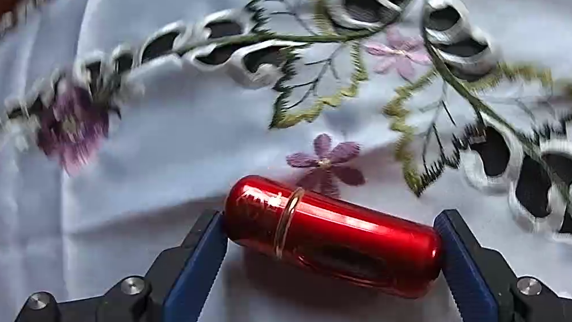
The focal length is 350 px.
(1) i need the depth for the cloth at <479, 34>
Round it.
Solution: 15 cm
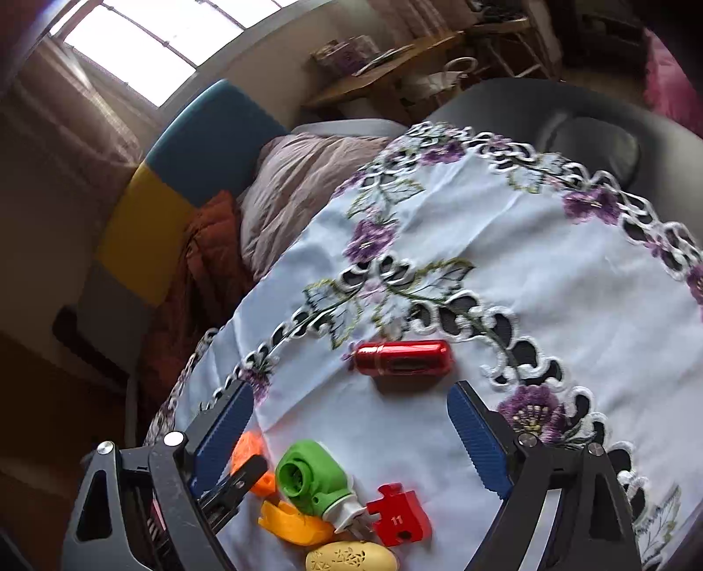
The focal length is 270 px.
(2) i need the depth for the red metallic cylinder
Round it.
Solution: 18 cm
